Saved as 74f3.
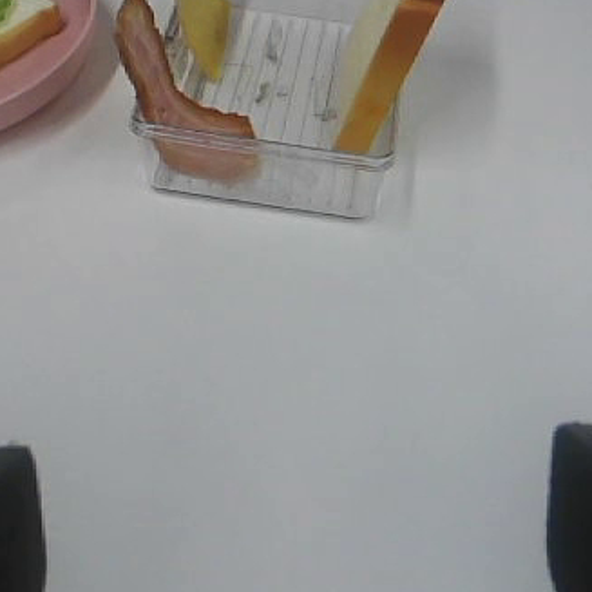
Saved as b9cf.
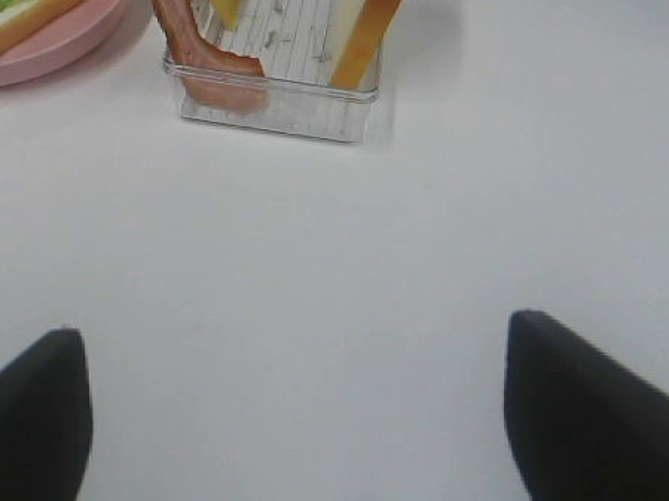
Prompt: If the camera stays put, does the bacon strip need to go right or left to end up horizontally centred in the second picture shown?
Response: right

